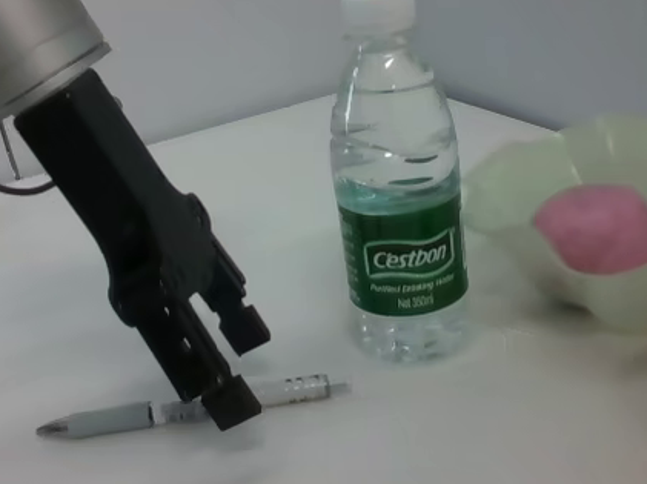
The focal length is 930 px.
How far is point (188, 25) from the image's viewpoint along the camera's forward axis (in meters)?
0.852

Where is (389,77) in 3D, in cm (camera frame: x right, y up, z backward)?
(2.9, 7.3, -41.1)

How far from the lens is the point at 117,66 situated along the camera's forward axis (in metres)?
0.836

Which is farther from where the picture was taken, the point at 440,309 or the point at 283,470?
the point at 440,309

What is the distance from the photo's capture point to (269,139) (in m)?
0.832

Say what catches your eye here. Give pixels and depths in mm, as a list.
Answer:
- pen [112, 415]: 438 mm

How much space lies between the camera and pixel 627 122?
576 millimetres

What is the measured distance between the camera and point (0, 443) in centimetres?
44.5

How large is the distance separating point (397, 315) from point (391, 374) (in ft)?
0.103

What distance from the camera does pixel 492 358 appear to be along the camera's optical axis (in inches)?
18.00

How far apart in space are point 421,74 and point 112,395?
221 millimetres

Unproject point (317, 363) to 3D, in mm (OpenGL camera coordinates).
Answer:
(-3, -62, -474)

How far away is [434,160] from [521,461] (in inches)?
5.30

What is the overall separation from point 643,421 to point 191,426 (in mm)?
200

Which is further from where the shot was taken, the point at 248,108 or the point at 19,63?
the point at 248,108

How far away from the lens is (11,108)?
0.336 metres

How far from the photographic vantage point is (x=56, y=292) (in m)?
0.592
